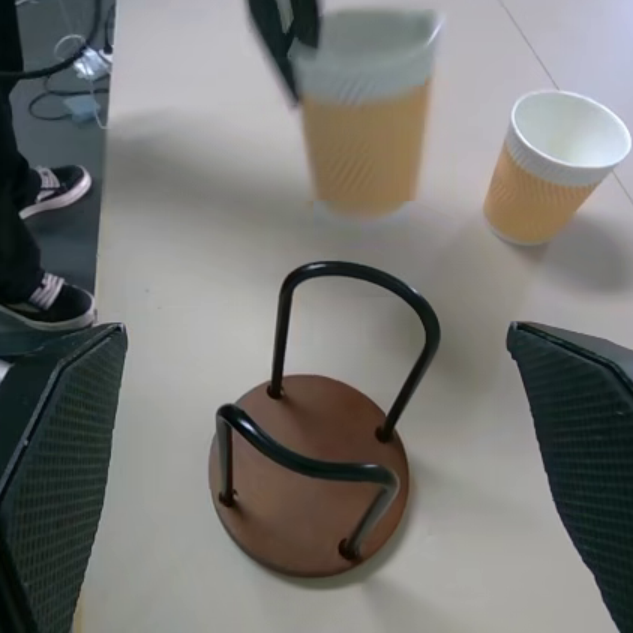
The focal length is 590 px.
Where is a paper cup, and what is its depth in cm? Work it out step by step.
Pixel: (567, 141)
Opposite edges: (508, 132), (584, 198)
Size in pixels = √((584 − 508)² + (198 − 132)²) = 101 px
Real size ≈ 6.4 cm
Depth = focal length × real size / size in pixels = 590 × 6.4 / 101 = 37.4 cm
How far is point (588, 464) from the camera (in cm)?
8.0
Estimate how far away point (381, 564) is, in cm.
28.9
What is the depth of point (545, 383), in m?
0.092
